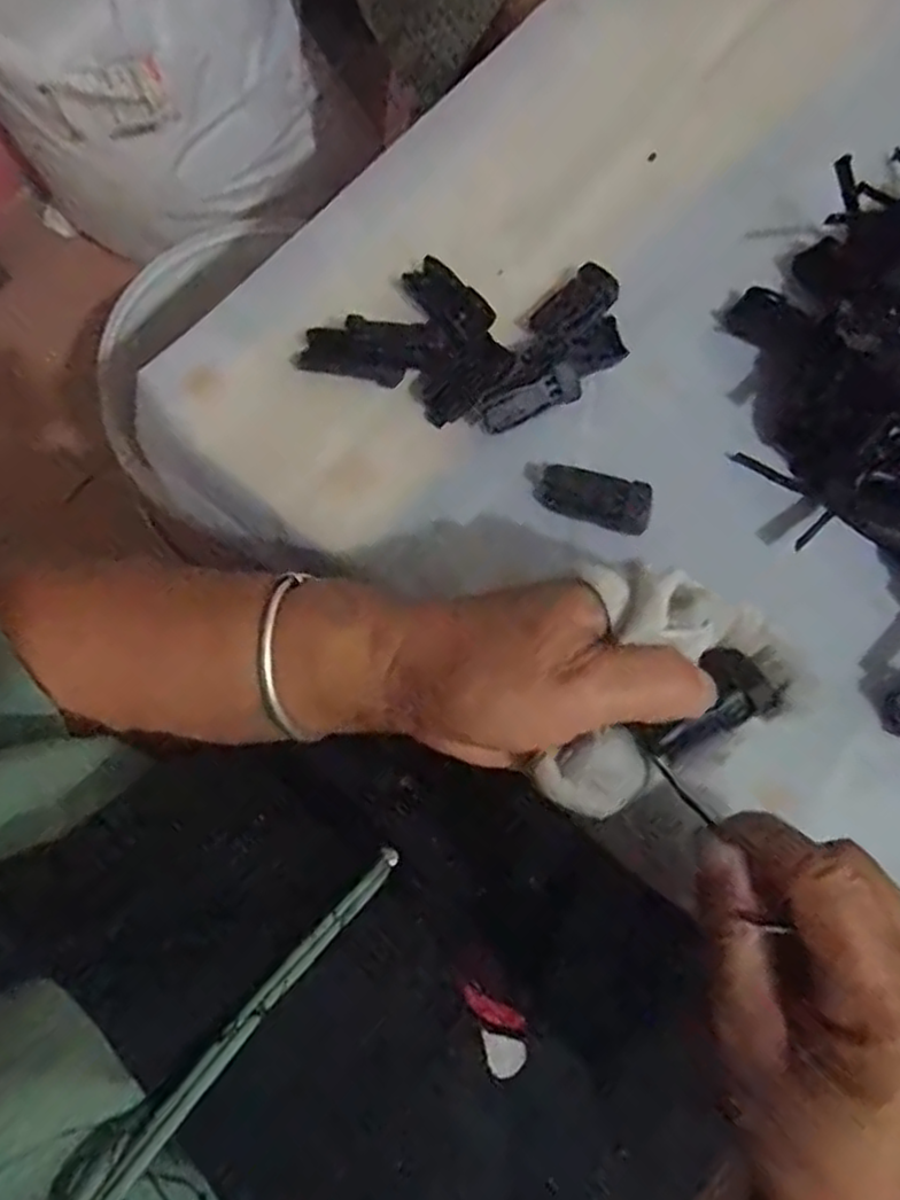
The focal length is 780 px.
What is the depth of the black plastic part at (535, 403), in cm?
35.0
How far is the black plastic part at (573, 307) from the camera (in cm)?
37.5
